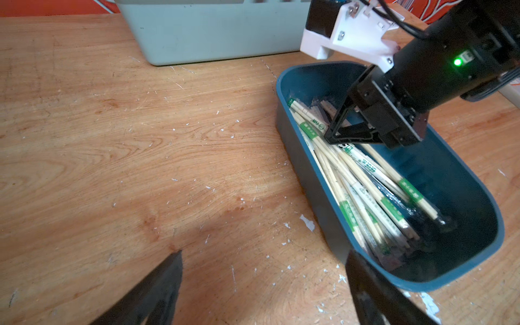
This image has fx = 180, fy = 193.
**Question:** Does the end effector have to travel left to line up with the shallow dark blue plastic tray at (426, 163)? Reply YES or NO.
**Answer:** NO.

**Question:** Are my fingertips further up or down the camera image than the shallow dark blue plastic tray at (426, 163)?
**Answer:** Down.

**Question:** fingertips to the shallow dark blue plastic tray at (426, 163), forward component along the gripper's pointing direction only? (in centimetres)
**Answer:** Approximately 13.2 cm.

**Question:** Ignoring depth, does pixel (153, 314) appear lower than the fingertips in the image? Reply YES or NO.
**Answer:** YES.

